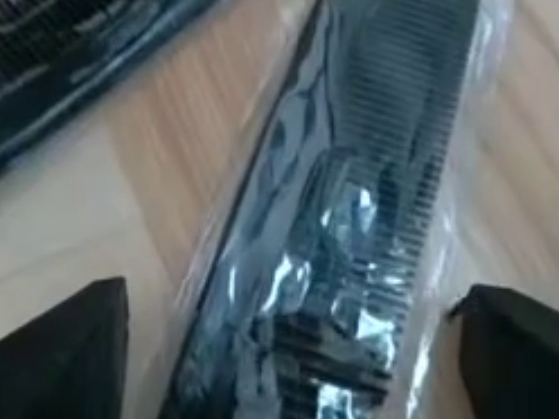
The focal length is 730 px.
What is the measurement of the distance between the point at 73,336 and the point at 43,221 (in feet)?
0.056

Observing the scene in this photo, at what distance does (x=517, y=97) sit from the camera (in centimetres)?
9.7

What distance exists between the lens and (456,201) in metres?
0.092

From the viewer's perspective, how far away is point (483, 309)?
0.290 ft

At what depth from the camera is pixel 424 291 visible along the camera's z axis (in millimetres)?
89

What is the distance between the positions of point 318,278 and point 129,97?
1.36 inches

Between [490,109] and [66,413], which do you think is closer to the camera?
[66,413]

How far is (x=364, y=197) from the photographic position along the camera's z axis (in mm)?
92

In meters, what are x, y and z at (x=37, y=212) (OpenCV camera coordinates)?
(-0.030, 0.000, 0.089)

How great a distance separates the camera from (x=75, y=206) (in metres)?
0.091

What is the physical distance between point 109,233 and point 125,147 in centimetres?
1.2

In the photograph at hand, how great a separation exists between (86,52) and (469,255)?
55 millimetres

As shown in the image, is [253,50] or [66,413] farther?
[253,50]

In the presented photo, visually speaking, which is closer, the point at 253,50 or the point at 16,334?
the point at 16,334

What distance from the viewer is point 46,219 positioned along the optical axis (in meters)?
0.089

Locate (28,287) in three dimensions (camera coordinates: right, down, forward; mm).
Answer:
(-30, 9, 86)

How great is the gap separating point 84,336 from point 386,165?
0.137 ft

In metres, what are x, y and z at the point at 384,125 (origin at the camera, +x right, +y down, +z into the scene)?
(0.013, -0.011, 0.093)

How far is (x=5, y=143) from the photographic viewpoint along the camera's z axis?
0.090m

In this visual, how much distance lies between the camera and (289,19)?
10.2cm

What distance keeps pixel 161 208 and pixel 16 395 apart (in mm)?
34
